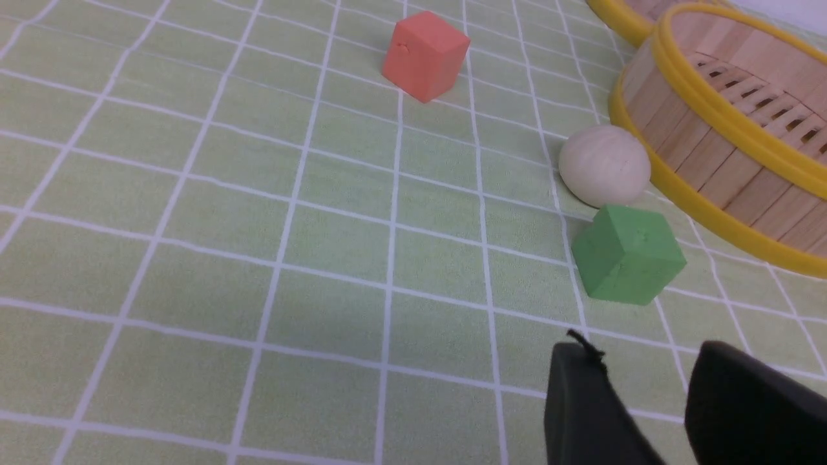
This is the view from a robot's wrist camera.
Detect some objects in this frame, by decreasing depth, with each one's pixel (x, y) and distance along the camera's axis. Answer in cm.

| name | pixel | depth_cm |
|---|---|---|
| red cube | [426, 54] | 33.8 |
| wicker basket | [728, 107] | 33.7 |
| white ball | [600, 165] | 32.6 |
| green cube | [627, 255] | 27.3 |

